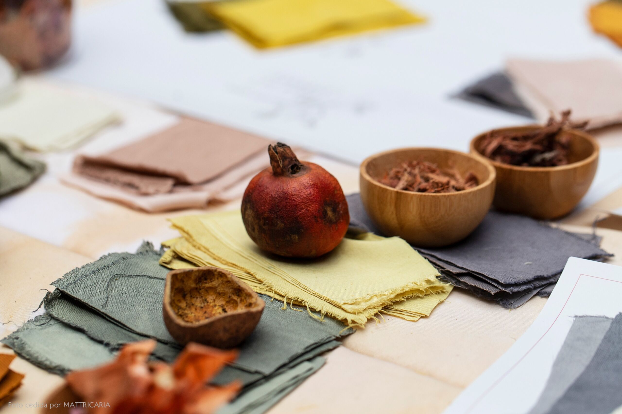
Q: From this photo, how wide is the wooden bowl at (426, 206)?
A: 9 centimetres
Q: closer one? the blush pink cloth at (174, 168) / the fabric swatch at (146, 294)
A: the fabric swatch
